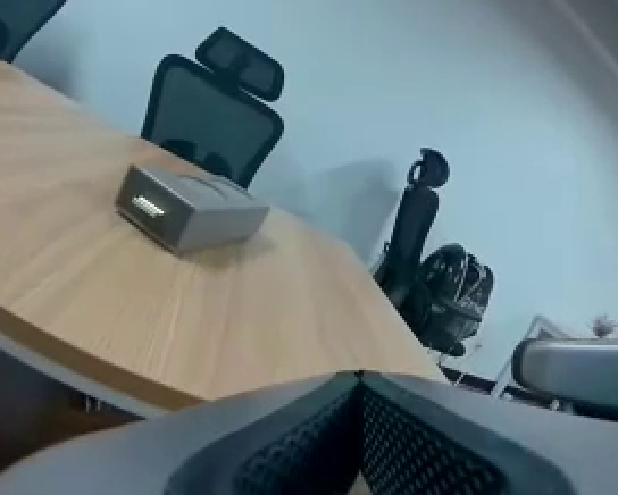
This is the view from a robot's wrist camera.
<question>The point at column 585, row 441 is how far from the camera (feet)?</question>
<answer>0.2</answer>
<question>Between the point at column 332, row 191 and the point at column 585, row 441, how far is it (feet)?</question>
<answer>5.9</answer>
<question>At what distance from the camera does the point at column 246, row 66 appear (feet)?</question>
<answer>4.0</answer>
<question>Tell me how far into the scene the point at column 332, row 191 sits, measured from the camera. Measure in feet.</question>
<answer>6.0</answer>
